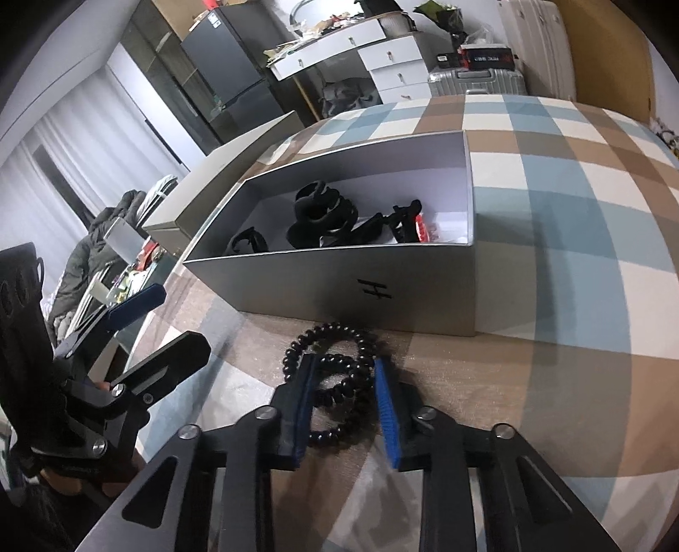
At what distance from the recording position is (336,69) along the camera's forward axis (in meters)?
1.47

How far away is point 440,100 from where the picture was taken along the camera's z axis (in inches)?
12.80

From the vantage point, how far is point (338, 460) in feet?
0.36

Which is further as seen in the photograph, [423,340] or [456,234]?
[456,234]

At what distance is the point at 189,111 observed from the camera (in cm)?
172.2

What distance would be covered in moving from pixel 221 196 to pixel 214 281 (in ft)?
1.01

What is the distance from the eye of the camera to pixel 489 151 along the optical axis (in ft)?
0.66

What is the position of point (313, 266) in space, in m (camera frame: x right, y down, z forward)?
(-0.015, -0.012, 0.112)

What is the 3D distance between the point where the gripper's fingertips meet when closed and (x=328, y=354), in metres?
0.02

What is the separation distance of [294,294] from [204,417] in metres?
0.12

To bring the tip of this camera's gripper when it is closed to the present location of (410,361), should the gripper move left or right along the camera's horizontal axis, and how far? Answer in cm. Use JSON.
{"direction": "right", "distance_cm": 3.1}

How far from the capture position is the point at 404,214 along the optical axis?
6.68 inches

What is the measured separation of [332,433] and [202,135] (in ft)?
9.56

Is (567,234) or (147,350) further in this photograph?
(147,350)

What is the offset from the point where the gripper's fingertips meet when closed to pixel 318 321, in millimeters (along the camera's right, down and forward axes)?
(-19, -20, 34)

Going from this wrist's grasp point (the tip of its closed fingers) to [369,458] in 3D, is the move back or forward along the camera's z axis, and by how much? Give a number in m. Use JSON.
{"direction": "back", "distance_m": 0.024}

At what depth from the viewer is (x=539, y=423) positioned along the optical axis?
0.269ft

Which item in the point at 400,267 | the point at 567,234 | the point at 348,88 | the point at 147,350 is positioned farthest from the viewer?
the point at 348,88

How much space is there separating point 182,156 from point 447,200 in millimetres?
3287

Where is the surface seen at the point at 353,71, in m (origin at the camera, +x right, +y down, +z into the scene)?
(0.046, -1.681, 1.433)

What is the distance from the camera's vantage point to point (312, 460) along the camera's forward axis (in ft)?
0.38

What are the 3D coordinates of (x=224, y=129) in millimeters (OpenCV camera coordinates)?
(-1141, -1535, 1866)

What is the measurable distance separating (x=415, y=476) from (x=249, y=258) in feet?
0.43

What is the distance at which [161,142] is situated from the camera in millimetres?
2099

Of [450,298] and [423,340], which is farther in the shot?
[423,340]

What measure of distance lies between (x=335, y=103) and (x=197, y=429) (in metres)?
1.98

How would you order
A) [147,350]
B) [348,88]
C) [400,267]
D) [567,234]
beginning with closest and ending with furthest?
[400,267], [567,234], [147,350], [348,88]
